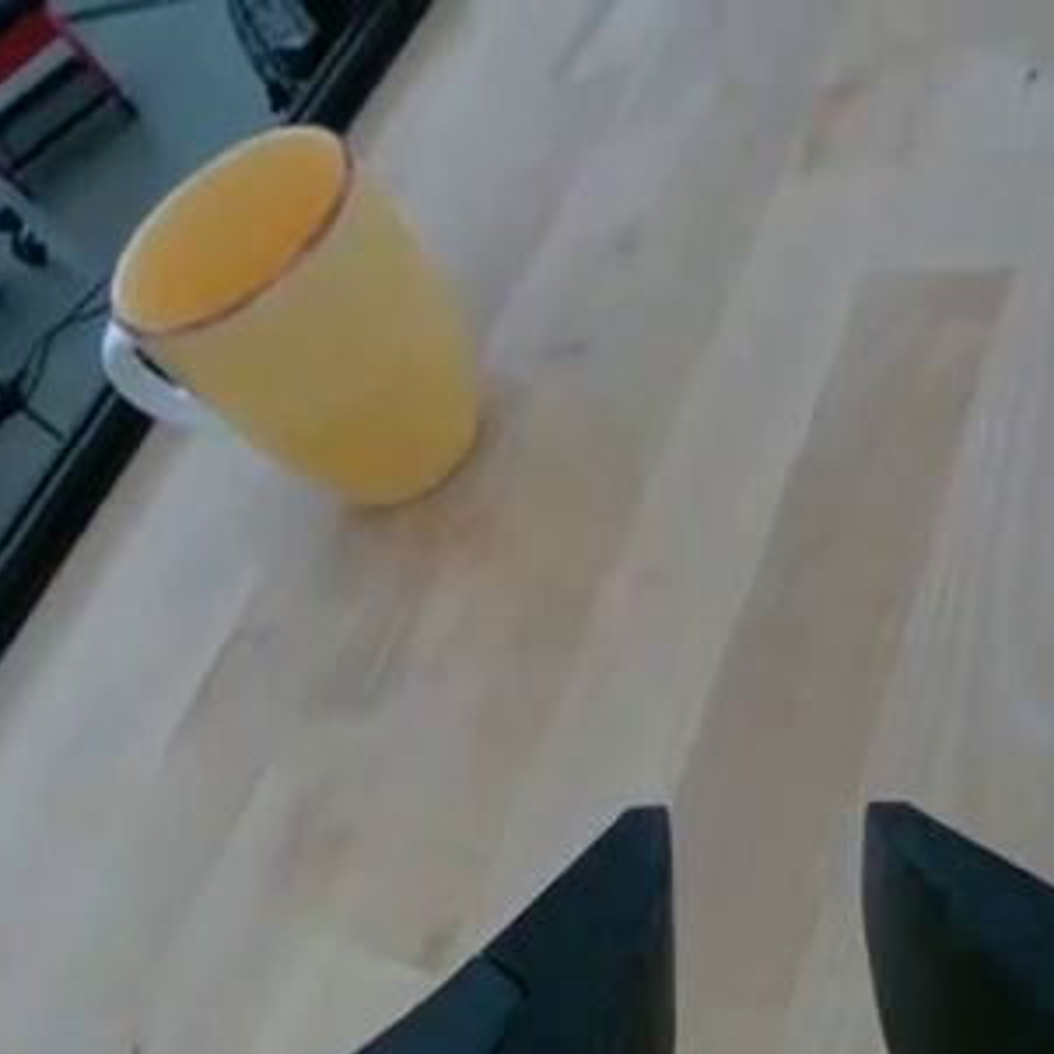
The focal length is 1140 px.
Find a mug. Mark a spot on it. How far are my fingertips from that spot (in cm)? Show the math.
Where the fingertips would meet: pixel (758, 840), depth ≈ 11.0 cm
Mug: pixel (281, 337), depth ≈ 32.1 cm
Forward = object depth - fingertip depth = 32.1 - 11.0 = 21.1 cm
Right of the fingertips ≈ -11.6 cm
Down from the fingertips ≈ -10.5 cm
Straight-line distance = √(forward² + right² + down²) = √(21.1² + (-11.6)² + (-10.5)²) = 26.3 cm
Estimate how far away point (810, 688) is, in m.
0.30
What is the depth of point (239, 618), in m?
0.40
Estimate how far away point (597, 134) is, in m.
0.48
